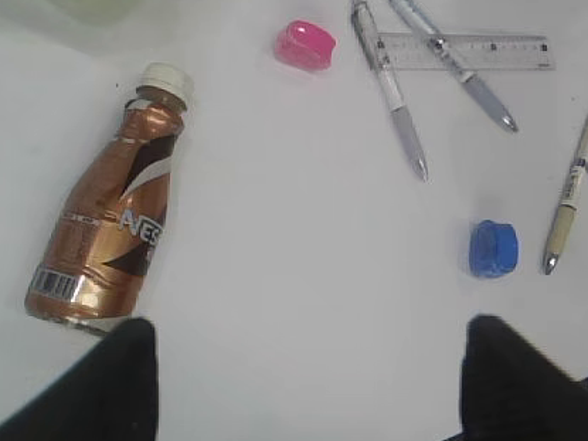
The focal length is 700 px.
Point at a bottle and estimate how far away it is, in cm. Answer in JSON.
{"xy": [115, 220], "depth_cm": 38.9}
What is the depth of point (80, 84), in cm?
45.5
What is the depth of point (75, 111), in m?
0.451
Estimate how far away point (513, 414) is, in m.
0.095
